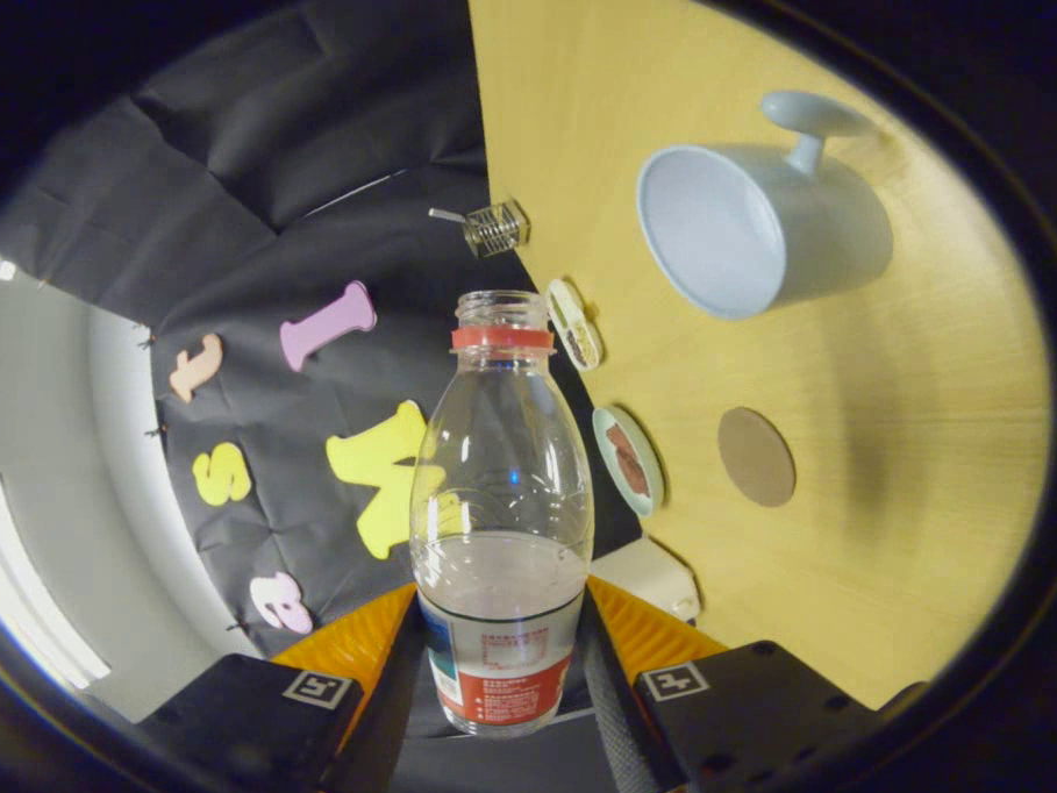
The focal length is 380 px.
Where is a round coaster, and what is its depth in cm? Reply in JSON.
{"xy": [755, 449], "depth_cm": 25.5}
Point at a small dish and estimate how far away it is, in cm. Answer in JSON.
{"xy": [647, 490], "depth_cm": 49.2}
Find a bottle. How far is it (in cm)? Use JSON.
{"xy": [501, 486], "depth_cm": 9.8}
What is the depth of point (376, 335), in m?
0.855
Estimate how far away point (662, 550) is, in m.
0.558
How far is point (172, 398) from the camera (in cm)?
101.2
